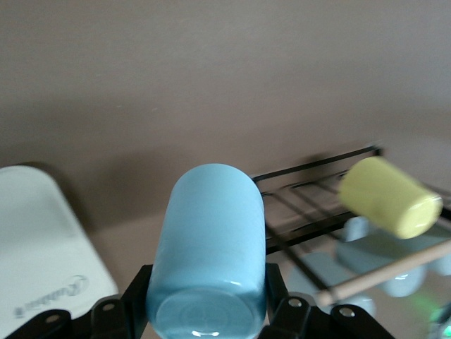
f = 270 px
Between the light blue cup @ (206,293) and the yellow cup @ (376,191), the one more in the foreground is the light blue cup.
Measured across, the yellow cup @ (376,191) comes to 7 centimeters.
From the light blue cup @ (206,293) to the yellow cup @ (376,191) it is 27 centimeters.
